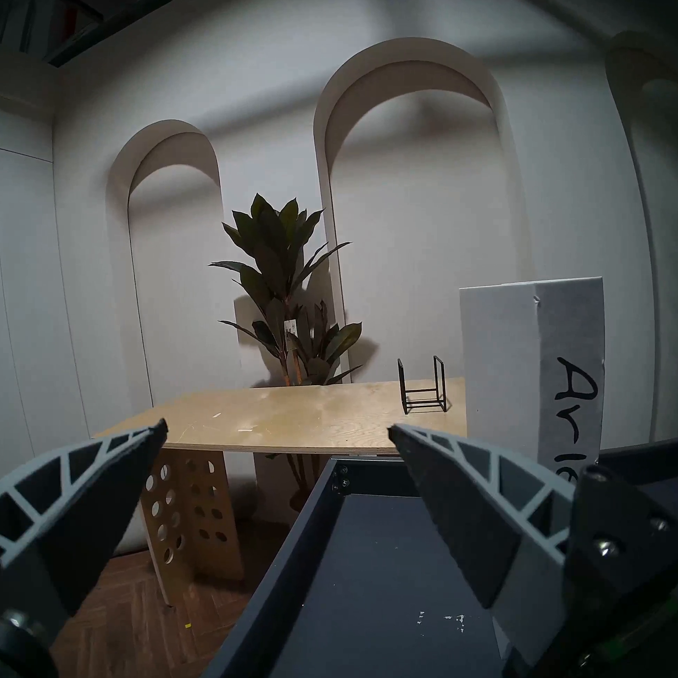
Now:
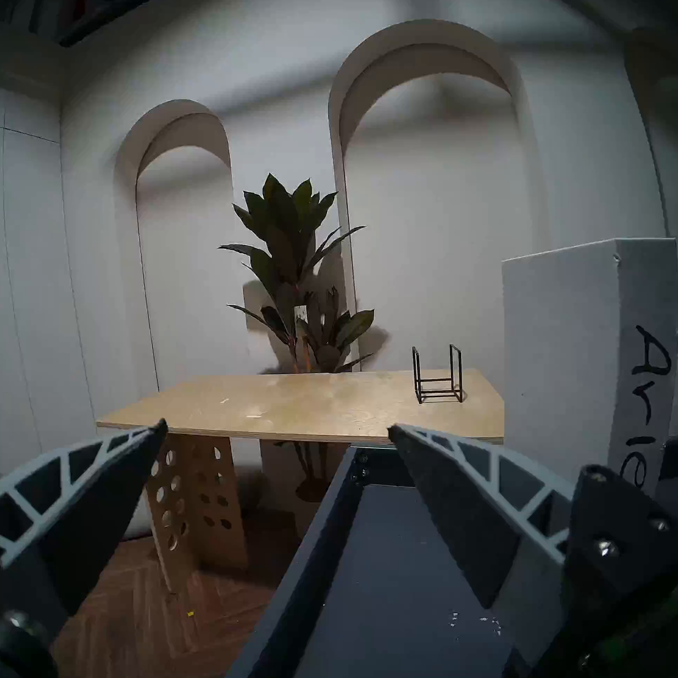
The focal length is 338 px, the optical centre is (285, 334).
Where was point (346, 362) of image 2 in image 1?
[336, 374]
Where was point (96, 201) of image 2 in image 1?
[89, 219]
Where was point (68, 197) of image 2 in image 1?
[61, 215]
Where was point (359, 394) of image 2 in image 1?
[347, 406]
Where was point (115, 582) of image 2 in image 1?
[113, 595]
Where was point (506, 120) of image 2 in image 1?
[488, 134]
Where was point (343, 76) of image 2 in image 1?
[328, 96]
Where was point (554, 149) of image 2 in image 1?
[534, 161]
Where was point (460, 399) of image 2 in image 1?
[444, 409]
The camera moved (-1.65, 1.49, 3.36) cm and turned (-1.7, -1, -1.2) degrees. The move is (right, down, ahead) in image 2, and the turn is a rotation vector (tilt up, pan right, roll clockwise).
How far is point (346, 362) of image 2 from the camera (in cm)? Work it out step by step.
Same point in image 1: (336, 374)
Lens distortion: small
Without the rotation = (336, 374) rotated by (1.7, 1, 1.2) degrees = (341, 365)
Shift in x = 341 − 346 = -5 px, too small to triangulate
Depth by eye ≈ 149.6 cm
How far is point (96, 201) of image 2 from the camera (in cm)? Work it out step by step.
Same point in image 1: (89, 219)
Lens distortion: too large to triangulate
Depth by eye ≈ 188.1 cm
